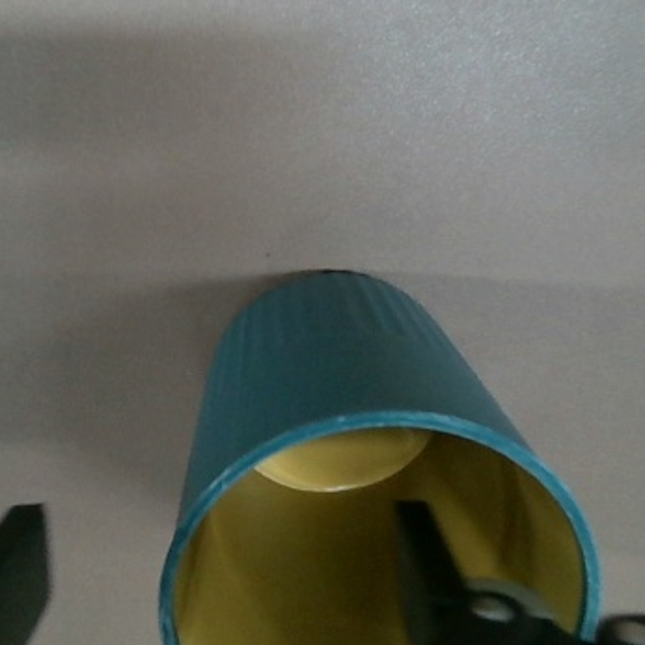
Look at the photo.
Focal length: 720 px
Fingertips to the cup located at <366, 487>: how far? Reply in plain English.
roughly 0.075 meters
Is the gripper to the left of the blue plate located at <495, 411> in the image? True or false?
I'd need a view that shows the blue plate, and this one doesn't.
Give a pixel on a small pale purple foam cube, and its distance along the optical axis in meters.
I can't tell, because I don't see any small pale purple foam cube.
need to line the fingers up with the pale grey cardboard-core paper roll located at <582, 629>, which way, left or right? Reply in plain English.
There isn't a pale grey cardboard-core paper roll in this view.
